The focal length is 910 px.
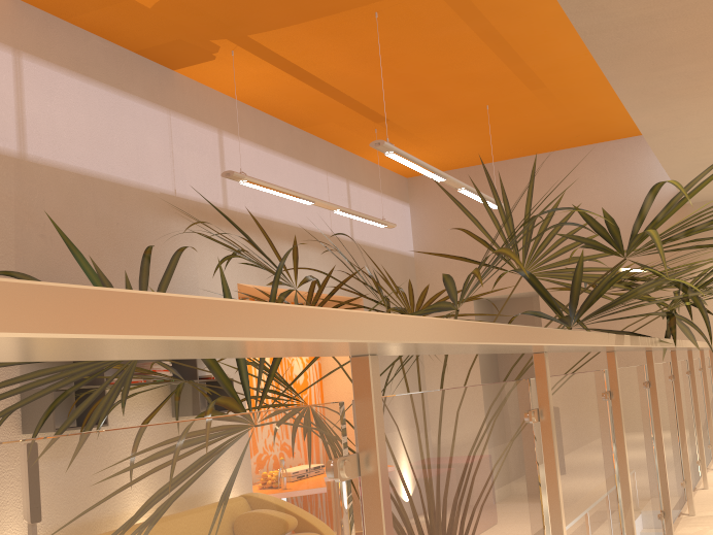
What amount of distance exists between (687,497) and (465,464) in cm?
359

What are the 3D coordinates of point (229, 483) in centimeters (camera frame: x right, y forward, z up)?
(-13, 94, -22)

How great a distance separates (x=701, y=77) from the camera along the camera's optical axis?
5.90 m

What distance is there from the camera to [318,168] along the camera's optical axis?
9772mm

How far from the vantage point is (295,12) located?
659cm

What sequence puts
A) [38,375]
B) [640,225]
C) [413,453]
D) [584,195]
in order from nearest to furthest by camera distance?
[413,453], [640,225], [38,375], [584,195]

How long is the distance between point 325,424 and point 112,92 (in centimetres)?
607

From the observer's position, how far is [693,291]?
291 centimetres

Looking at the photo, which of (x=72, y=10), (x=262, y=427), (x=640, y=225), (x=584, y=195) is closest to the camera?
(x=262, y=427)

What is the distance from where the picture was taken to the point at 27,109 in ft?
19.5

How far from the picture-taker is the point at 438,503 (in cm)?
148

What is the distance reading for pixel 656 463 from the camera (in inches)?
154

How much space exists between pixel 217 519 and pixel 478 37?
22.5 ft

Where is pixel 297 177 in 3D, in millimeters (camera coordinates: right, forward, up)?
(-598, 9281, 904)

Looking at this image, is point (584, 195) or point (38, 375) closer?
point (38, 375)

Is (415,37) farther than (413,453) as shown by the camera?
Yes

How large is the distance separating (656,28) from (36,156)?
12.7 ft

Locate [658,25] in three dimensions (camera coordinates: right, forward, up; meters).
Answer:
(1.62, 4.92, 1.29)

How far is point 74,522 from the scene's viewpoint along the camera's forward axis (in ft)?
2.40

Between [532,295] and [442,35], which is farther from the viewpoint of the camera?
[532,295]

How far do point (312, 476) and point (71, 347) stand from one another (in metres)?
0.57

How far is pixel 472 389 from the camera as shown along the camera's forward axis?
5.62 feet

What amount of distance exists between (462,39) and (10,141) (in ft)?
11.7
